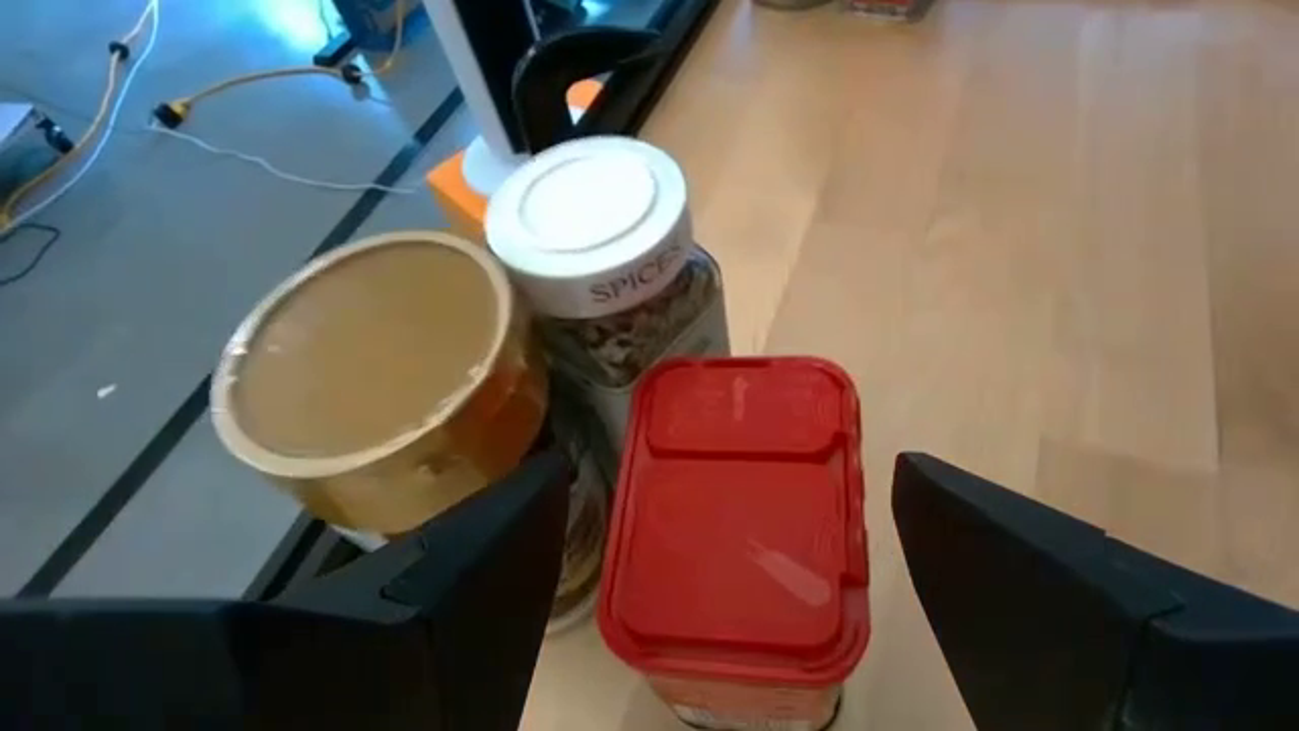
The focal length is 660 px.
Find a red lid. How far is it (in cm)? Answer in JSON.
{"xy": [733, 587], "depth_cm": 11.6}
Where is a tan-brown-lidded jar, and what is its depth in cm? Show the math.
Location: (380, 374)
Opposite edges: (246, 462), (514, 305)
Span in the image = sqrt((514 - 246)^2 + (462 - 305)^2) = 311 px
True span: about 5.2 cm
Depth = focal length * true span / span in the image = 660 * 5.2 / 311 = 11.0 cm
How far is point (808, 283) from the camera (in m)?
0.26
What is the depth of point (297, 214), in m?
1.83
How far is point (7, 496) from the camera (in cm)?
140.3
